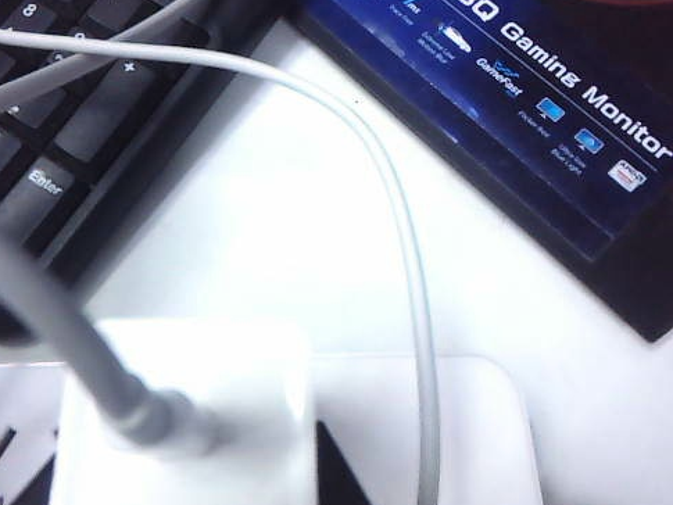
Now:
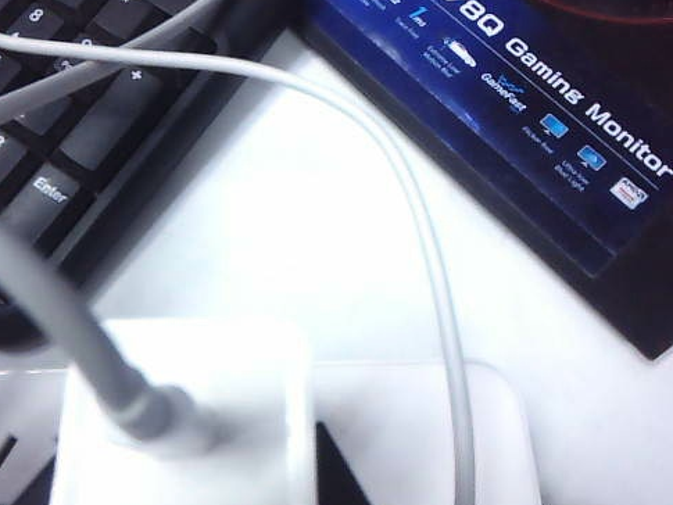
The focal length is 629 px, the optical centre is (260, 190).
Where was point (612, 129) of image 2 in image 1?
[610, 112]
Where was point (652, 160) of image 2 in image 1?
[651, 142]
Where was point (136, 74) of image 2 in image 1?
[129, 66]
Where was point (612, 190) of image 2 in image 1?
[610, 173]
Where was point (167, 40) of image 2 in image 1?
[158, 32]
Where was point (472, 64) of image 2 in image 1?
[467, 49]
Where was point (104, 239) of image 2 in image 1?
[101, 231]
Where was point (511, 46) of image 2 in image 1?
[506, 31]
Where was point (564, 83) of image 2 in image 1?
[560, 67]
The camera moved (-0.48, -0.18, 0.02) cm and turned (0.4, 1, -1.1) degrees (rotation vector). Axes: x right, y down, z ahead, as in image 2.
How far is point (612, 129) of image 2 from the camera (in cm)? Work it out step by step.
Same point in image 1: (610, 112)
Lens distortion: small
With the camera's turn undone = (610, 112) rotated by (-0.4, -1, 1.1) degrees = (597, 124)
Disparity in x = 597 - 612 = -15 px
Pixels from centre = 597 - 260 = 337 px
Depth = (focal length * move right - pixels from centre * move ahead) / disparity = (629 * (-0.48) - 337 * 0.02) / (-15) = (-301.92 - 6.74) / (-15) = -308.66 / (-15) = 20.6 cm
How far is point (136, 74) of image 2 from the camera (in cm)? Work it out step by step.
Same point in image 1: (129, 66)
Lens distortion: small
With the camera's turn undone = (129, 66) rotated by (-0.4, -1, 1.1) degrees = (120, 67)
Disparity in x = 120 - 136 = -16 px
Pixels from centre = 120 - 260 = -140 px
Depth = (focal length * move right - pixels from centre * move ahead) / disparity = (629 * (-0.48) - (-140) * 0.02) / (-16) = (-301.92 - (-2.8)) / (-16) = -299.12 / (-16) = 18.7 cm
